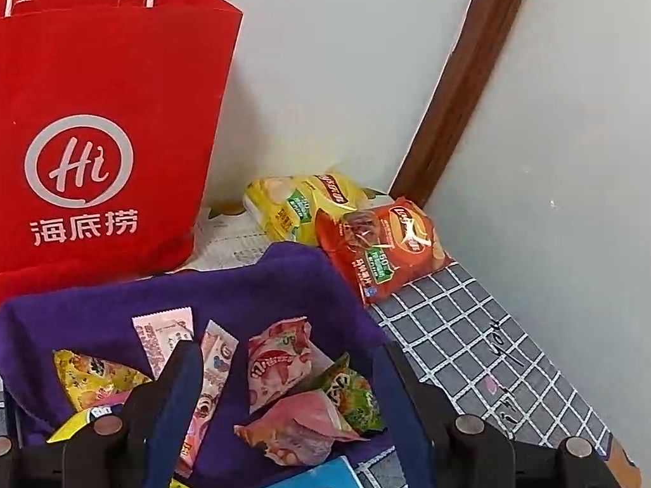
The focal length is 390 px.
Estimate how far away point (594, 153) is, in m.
0.441
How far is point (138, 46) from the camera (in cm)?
21.1
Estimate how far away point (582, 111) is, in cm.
44.0
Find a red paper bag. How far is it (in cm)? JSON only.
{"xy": [71, 108], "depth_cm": 21.6}
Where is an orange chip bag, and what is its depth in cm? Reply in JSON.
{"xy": [381, 248], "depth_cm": 44.5}
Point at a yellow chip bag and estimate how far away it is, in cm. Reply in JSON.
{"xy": [286, 206], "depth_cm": 46.1}
